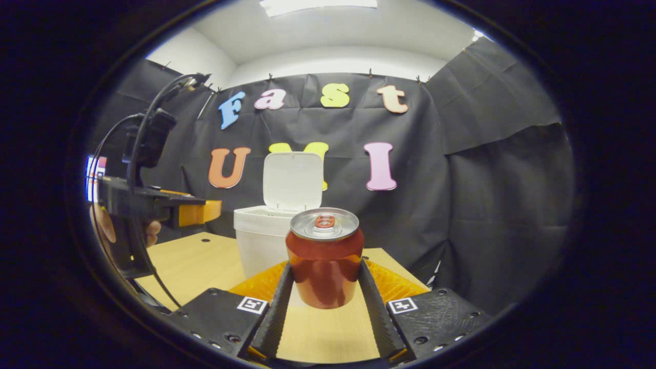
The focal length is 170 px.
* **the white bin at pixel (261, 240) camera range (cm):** 31
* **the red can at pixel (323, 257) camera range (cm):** 10
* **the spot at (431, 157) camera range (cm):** 80
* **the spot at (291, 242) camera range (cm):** 11
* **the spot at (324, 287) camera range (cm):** 11
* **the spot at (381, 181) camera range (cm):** 82
